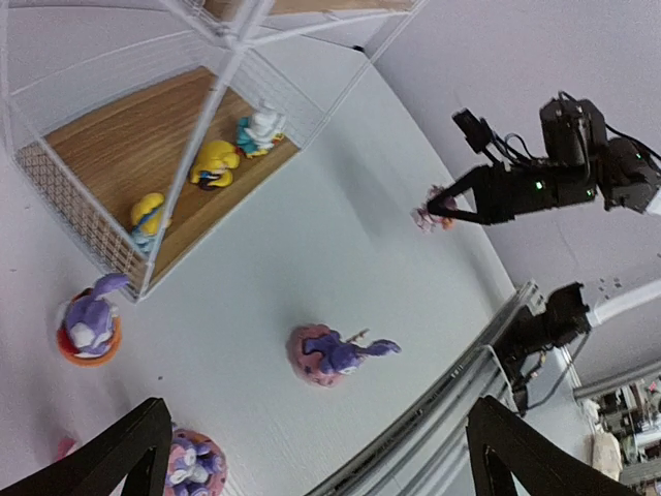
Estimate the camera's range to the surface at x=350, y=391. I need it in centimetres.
34.4 centimetres

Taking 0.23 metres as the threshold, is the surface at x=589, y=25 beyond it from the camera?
Yes

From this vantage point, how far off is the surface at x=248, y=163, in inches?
15.7 inches

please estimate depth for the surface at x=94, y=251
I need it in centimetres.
25.9 centimetres

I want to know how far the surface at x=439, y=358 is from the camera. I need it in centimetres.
44.3 centimetres

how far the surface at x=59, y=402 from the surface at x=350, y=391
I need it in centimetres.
27.4 centimetres

